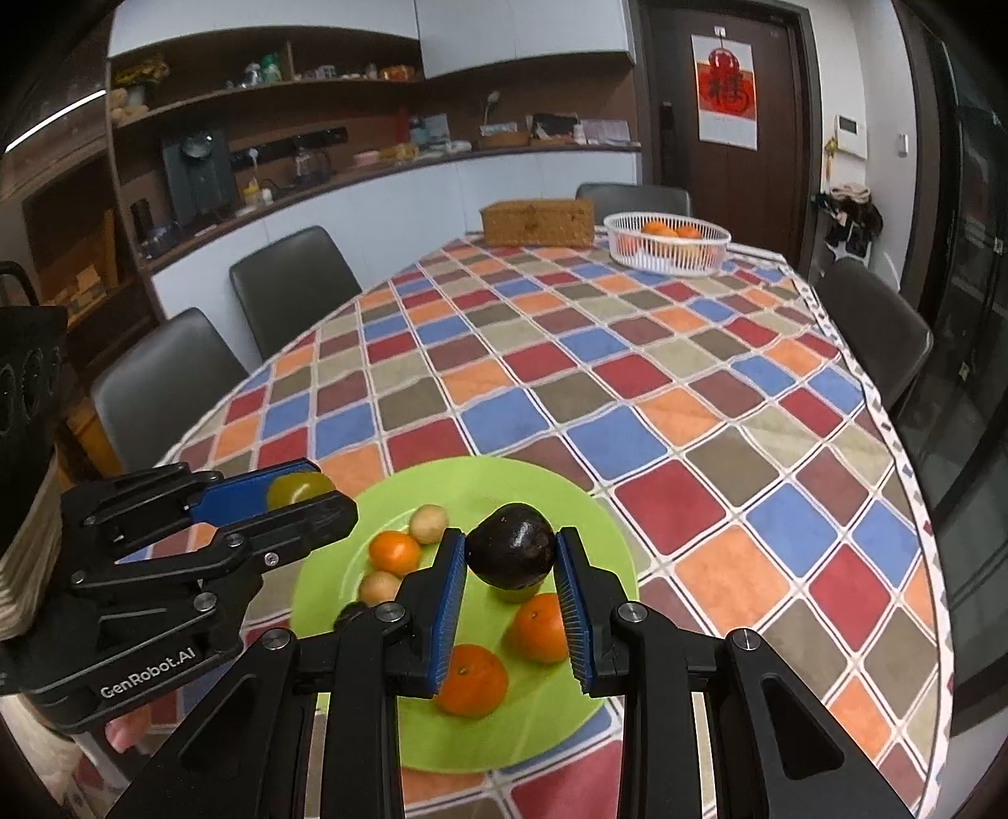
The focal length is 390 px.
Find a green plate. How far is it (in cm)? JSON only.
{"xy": [544, 709], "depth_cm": 16.2}
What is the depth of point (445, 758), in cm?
14.1
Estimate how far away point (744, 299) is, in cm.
53.5
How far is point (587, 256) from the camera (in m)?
0.73
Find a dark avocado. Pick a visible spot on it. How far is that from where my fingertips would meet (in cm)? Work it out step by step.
Where the fingertips would meet: at (513, 541), depth ≈ 12.9 cm
Dark avocado: at (512, 550), depth ≈ 11.6 cm
Ahead = object depth - fingertip depth = 11.6 - 12.9 = -1.3 cm
Right of the fingertips ≈ 0.0 cm
Down from the fingertips ≈ -0.1 cm
Total distance = sqrt(ahead^2 + right^2 + down^2) = sqrt((-1.3)^2 + 0.0^2 + (-0.1)^2) = 1.3 cm
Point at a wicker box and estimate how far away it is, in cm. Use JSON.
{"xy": [565, 223], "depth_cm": 75.5}
